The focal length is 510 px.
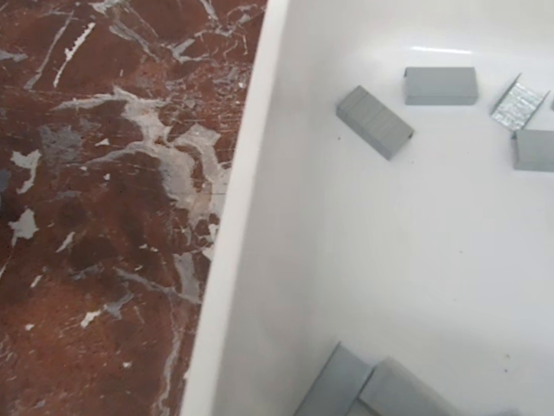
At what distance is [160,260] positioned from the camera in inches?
7.03

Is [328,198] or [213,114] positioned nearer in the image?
[328,198]

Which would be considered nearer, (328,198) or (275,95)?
(275,95)

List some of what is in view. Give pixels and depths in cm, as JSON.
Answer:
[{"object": "tray", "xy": [238, 218], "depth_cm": 10.9}, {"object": "staples", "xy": [409, 405], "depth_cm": 15.1}]

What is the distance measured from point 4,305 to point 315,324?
0.102 metres

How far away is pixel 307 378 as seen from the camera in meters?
0.157

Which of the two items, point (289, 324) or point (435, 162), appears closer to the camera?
point (289, 324)

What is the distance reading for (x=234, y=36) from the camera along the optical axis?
0.704 ft

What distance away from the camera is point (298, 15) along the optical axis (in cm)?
14.0

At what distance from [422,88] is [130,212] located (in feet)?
0.378

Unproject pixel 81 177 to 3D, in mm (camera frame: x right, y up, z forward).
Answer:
(-70, 10, 192)

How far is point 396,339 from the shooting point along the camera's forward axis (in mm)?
162

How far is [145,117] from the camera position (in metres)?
0.201

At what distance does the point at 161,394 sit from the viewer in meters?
0.162

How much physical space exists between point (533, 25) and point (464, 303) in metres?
0.104

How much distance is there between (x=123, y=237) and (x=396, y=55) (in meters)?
0.120

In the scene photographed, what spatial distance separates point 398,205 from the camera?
0.179 metres

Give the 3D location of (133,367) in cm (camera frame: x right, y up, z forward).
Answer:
(-4.4, -4.7, 16.5)
